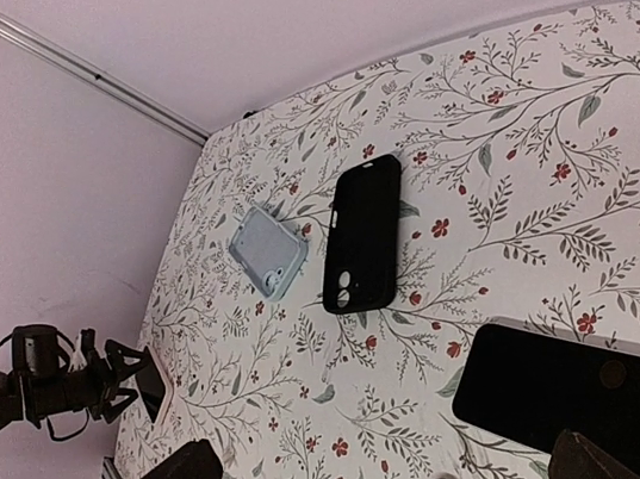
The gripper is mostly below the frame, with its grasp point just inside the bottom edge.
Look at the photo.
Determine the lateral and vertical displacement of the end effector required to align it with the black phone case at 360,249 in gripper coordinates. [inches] It's 0.6in to the left and 2.5in down.
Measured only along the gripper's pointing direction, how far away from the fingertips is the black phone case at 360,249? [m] The black phone case at 360,249 is 0.276m ahead.
